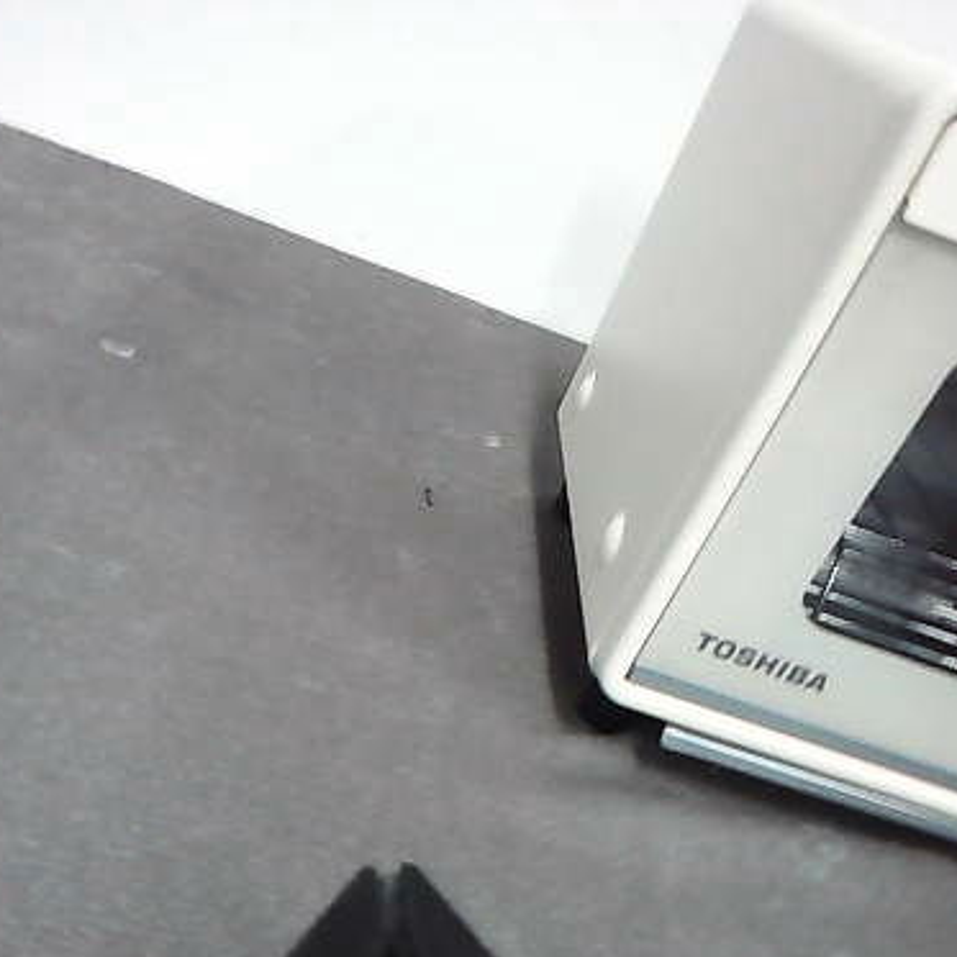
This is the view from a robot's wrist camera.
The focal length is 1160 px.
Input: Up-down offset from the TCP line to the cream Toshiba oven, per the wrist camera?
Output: up: 1.6cm
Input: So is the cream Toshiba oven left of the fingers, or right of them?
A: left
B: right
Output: B: right
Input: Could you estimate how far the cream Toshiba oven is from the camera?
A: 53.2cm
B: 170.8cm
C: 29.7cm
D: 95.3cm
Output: C: 29.7cm
